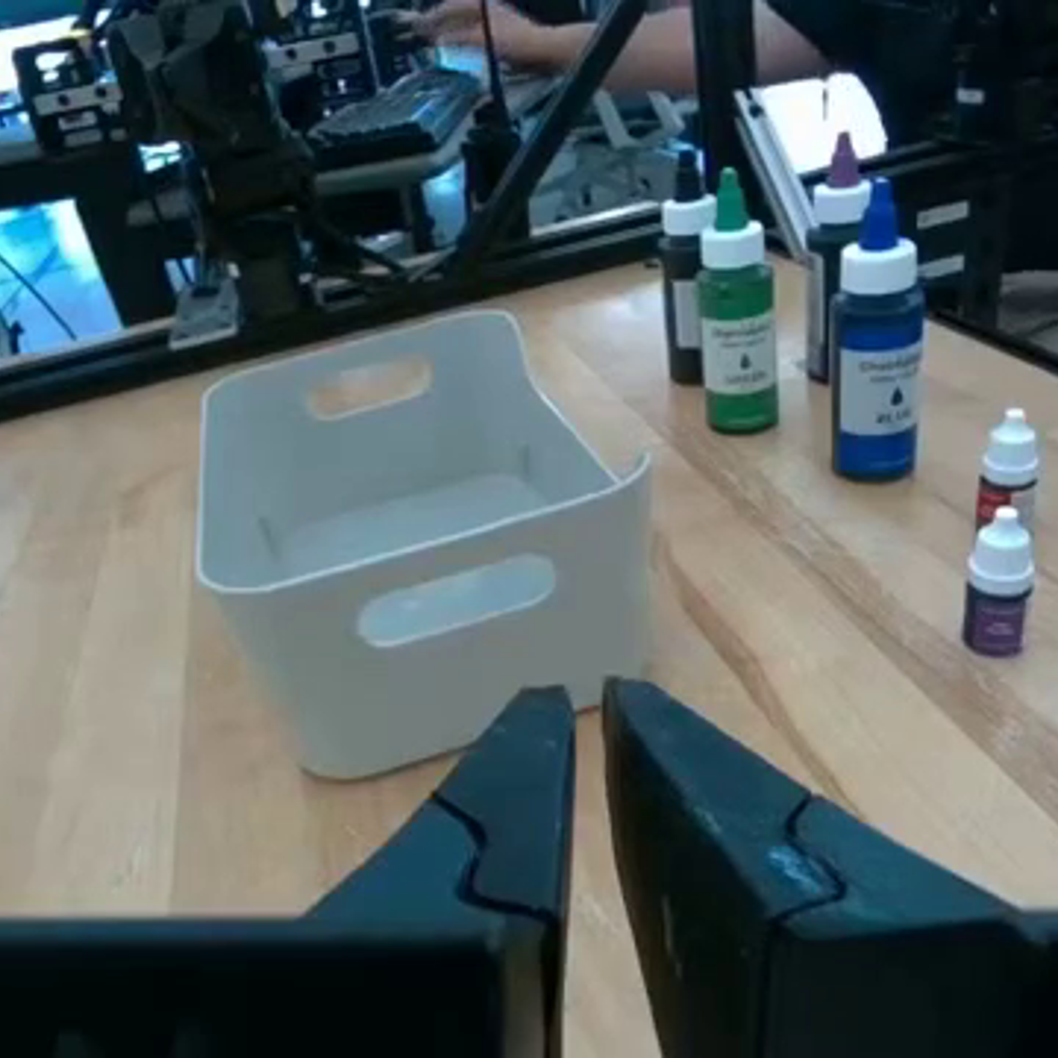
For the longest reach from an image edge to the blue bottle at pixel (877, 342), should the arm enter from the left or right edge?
left
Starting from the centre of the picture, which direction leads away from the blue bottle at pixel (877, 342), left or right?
left
